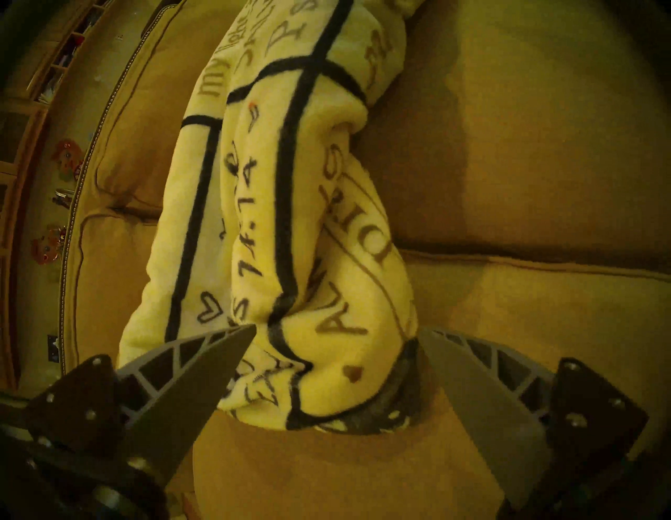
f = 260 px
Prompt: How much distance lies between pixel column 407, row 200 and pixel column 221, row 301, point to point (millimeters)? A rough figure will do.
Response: 204mm

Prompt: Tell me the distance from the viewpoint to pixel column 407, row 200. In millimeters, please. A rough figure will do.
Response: 232mm

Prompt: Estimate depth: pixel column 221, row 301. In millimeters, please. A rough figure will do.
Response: 245mm

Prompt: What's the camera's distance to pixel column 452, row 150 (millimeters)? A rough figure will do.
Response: 204mm

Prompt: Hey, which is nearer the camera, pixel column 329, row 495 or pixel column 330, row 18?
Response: pixel column 330, row 18

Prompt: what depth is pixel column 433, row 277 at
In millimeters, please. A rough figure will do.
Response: 223mm

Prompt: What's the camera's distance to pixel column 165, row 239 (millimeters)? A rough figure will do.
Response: 226mm

